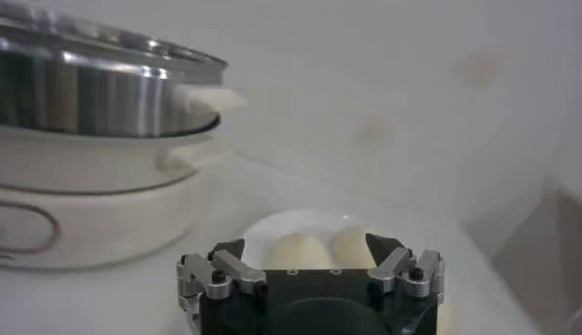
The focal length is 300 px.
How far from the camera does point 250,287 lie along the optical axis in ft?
0.48

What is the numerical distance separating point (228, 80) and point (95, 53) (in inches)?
17.96

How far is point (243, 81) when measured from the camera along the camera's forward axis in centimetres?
66.0

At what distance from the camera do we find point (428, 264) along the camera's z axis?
0.16m

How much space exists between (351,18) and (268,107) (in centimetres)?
24.7

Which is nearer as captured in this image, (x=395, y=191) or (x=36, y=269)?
(x=36, y=269)

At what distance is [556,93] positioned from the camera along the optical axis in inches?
22.03

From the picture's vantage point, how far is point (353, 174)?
2.181 ft

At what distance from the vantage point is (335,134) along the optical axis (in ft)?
2.13

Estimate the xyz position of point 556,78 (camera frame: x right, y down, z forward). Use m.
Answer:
(0.491, -0.176, 0.554)

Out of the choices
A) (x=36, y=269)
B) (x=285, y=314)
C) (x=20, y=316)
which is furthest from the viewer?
(x=36, y=269)

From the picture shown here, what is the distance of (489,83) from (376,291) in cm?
59.2

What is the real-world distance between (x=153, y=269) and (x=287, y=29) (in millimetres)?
529

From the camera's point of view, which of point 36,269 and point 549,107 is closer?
point 36,269

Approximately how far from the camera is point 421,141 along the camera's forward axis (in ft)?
2.04

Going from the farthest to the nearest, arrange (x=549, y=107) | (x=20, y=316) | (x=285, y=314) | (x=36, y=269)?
(x=549, y=107)
(x=36, y=269)
(x=20, y=316)
(x=285, y=314)

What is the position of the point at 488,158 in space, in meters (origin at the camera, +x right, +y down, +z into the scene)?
(0.400, -0.029, 0.609)

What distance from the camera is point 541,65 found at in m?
0.55

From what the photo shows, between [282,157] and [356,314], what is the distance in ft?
1.85

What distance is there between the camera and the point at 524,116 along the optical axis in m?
0.58

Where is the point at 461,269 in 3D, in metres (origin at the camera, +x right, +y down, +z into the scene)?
(0.337, 0.192, 0.596)

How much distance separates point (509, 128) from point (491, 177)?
4.07 inches

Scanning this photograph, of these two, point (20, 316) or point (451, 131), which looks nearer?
point (20, 316)
